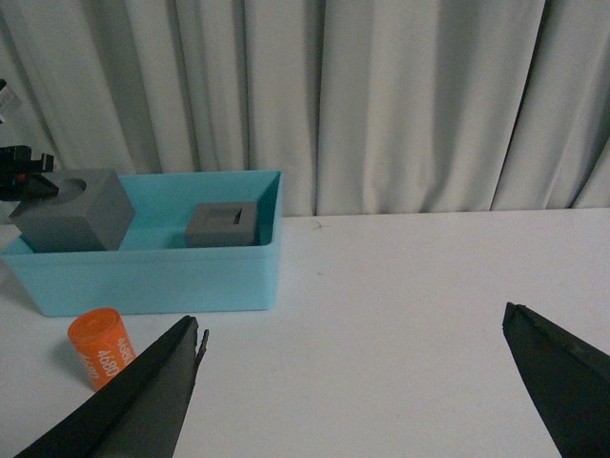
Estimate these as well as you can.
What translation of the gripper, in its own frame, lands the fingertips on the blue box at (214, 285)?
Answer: 11.9 cm left, then 21.5 cm down, then 29.0 cm forward
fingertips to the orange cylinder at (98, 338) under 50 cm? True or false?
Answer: true
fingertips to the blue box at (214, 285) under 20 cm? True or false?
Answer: false
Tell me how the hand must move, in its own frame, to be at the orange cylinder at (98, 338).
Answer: 19.8 cm left, then 18.6 cm down, then 17.4 cm forward
